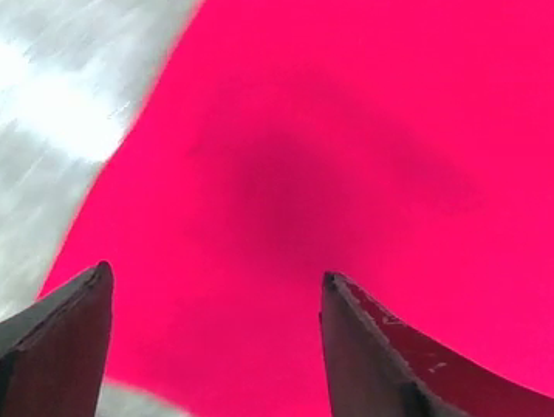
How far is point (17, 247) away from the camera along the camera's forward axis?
0.236m

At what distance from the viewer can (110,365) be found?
257 mm

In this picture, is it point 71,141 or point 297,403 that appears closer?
point 71,141

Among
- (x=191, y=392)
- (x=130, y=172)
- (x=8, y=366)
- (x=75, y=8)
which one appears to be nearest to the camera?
(x=8, y=366)

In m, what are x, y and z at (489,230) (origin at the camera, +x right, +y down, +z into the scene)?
(0.088, 0.009, 0.257)

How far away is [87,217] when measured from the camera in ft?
0.770

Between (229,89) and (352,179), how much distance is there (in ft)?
0.196

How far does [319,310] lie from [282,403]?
0.160 feet

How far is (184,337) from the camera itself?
0.255 meters

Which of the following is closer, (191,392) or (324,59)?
(324,59)

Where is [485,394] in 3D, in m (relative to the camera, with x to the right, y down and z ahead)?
(0.026, 0.023, 0.077)

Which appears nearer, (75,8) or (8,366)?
(8,366)

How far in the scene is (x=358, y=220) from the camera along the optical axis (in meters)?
0.248

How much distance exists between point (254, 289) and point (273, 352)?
32mm

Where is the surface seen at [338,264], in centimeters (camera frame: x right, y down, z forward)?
(2.5, 2.3, 25.4)

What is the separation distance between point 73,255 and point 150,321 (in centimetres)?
4.3

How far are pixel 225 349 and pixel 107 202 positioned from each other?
8.1 centimetres

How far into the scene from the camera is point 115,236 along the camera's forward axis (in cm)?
23.8

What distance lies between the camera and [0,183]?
22.6 centimetres

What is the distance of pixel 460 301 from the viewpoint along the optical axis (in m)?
0.266

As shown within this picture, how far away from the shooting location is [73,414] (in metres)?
0.115

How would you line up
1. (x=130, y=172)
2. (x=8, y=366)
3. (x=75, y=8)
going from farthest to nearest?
(x=130, y=172) > (x=75, y=8) > (x=8, y=366)

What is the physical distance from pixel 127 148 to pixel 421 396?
17.5 cm
